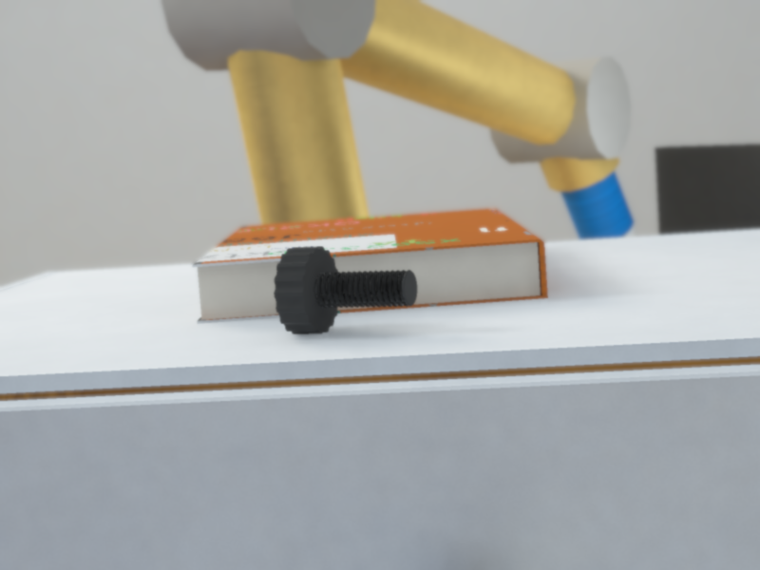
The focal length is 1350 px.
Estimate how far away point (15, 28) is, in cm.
461.9
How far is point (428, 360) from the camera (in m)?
0.390
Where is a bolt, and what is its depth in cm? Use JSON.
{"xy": [328, 289], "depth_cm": 43.6}
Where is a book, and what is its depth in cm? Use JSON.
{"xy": [417, 243], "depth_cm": 50.4}
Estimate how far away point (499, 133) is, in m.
1.328
